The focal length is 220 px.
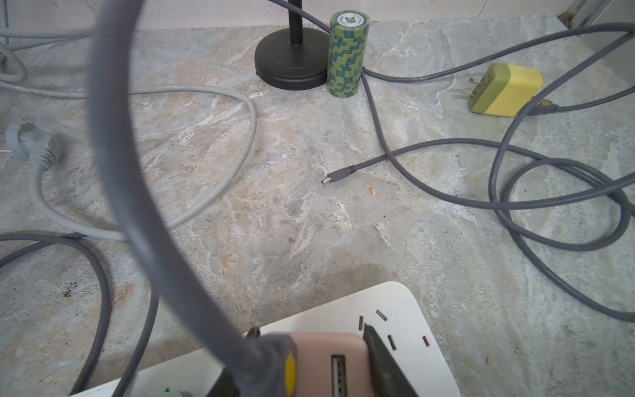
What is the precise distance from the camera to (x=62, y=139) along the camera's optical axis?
235 mm

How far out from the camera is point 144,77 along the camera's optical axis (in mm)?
282

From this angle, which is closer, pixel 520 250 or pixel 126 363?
pixel 126 363

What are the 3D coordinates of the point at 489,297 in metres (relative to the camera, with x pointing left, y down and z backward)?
(-0.132, 0.058, -0.160)

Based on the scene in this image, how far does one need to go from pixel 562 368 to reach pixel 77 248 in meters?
0.353

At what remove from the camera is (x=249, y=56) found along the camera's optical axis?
0.979 feet

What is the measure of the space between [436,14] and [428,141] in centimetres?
26.7

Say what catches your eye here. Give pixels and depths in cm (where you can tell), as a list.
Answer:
- light grey power cord (30, 141)
- pink charger block (326, 364)
- loose small plug (338, 174): 20.7 cm
- dark grey cable (113, 144)
- white power strip (405, 309)

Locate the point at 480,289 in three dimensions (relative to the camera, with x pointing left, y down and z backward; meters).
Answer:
(-0.127, 0.054, -0.163)

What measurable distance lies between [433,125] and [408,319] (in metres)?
0.200

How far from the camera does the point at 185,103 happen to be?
258 mm

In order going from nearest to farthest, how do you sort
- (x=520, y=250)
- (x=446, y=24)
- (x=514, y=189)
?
(x=520, y=250), (x=514, y=189), (x=446, y=24)

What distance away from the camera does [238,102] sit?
25.9 cm

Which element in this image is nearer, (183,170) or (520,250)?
(520,250)

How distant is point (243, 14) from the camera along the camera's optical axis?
1.156ft

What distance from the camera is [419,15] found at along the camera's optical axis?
1.145 ft

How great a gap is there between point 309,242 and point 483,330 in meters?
0.133

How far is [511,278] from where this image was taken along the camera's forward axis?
0.166 metres
